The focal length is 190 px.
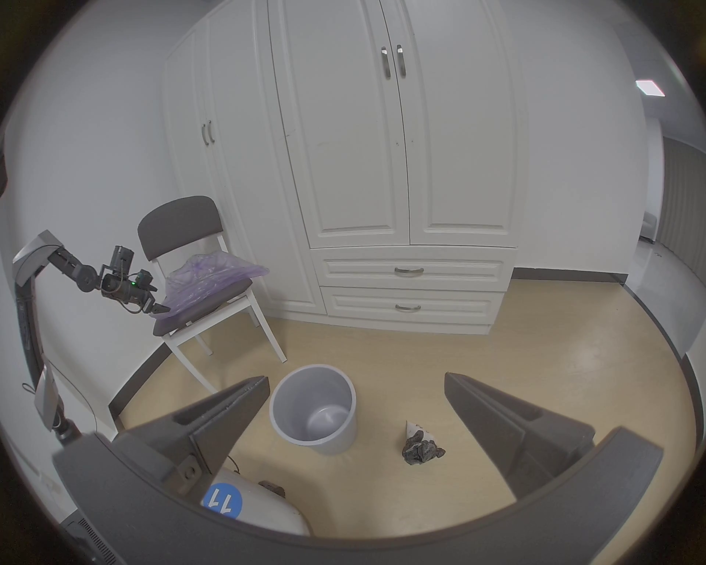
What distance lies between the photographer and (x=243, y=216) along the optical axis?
773mm

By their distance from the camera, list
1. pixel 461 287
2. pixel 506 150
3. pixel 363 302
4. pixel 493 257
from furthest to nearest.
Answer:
pixel 363 302 > pixel 461 287 > pixel 493 257 > pixel 506 150

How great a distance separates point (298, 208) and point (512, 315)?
3.887 feet

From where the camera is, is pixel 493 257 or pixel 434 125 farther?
pixel 493 257

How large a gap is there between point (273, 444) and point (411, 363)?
2.009 ft

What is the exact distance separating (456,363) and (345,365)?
18.67 inches

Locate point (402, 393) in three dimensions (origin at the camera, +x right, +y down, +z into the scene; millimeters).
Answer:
(186, 409, 637)

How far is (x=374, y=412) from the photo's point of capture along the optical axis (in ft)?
1.94

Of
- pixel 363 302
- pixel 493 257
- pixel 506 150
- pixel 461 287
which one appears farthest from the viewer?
pixel 363 302

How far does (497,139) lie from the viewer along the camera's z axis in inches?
15.35

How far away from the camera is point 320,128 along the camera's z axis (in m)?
0.51

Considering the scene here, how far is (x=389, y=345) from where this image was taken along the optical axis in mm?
846

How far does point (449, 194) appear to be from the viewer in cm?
52.8

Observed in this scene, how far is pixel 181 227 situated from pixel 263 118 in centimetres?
57.6

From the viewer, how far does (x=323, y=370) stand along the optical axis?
0.52 m

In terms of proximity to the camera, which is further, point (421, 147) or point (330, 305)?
point (330, 305)

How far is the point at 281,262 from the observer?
2.815 ft

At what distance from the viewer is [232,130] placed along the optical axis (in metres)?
0.56

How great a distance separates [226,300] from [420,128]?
0.81 m

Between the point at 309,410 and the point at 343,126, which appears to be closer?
the point at 343,126

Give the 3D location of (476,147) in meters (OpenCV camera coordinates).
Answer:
(0.365, -0.400, 0.426)

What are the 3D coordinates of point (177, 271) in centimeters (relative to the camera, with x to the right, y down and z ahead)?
(-68.6, -4.6, 57.7)

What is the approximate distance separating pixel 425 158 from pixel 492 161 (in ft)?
0.69
